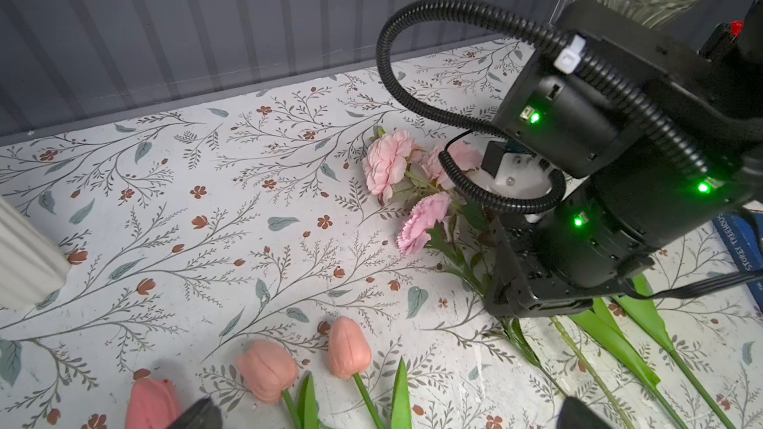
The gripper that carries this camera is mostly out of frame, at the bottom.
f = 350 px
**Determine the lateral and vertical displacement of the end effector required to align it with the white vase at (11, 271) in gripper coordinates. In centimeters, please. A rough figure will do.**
Move 29 centimeters to the left and 6 centimeters down.

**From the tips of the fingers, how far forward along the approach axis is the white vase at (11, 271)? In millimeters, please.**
155 millimeters or so.

